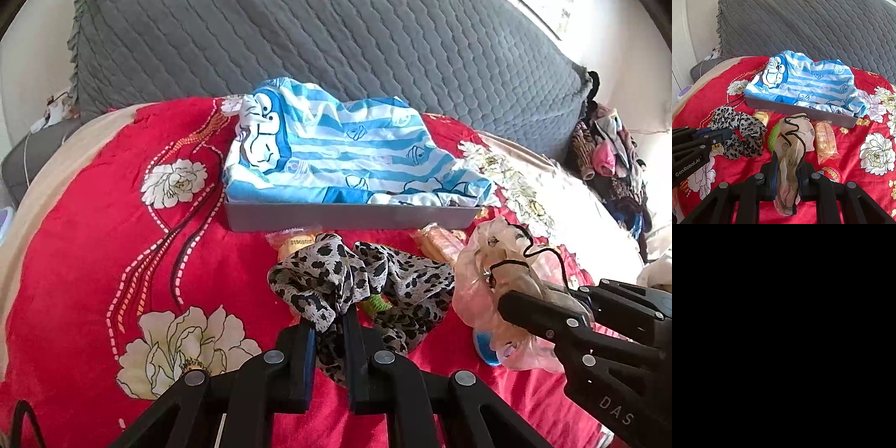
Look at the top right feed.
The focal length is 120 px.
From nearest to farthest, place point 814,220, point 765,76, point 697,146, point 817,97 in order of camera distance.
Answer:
1. point 697,146
2. point 814,220
3. point 817,97
4. point 765,76

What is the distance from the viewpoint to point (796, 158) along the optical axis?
9.0 centimetres

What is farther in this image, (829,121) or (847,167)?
(829,121)

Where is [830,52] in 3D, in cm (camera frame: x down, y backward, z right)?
(-33.7, -55.1, 24.8)

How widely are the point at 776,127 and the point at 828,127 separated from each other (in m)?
0.108

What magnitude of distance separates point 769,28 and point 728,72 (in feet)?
1.208

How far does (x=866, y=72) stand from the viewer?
1.476 ft

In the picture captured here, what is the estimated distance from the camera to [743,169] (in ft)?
0.650

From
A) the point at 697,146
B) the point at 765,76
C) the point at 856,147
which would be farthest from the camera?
the point at 765,76

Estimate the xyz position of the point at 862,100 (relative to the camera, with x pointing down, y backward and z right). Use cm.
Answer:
(-3.0, -22.1, 17.5)

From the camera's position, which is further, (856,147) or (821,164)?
(856,147)

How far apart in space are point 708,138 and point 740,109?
8.34 inches

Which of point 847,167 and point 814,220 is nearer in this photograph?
point 814,220

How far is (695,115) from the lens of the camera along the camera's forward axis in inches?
11.87

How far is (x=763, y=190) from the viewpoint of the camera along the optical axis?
63mm

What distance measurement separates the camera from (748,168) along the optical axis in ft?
0.655

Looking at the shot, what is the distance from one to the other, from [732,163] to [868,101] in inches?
16.40

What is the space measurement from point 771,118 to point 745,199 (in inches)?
9.74

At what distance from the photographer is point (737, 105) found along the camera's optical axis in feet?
1.097

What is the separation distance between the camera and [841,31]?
46.3 centimetres

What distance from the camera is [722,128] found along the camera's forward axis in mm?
152

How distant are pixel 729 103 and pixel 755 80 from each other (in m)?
0.106

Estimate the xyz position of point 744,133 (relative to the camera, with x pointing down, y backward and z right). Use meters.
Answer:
(0.028, -0.149, -0.053)
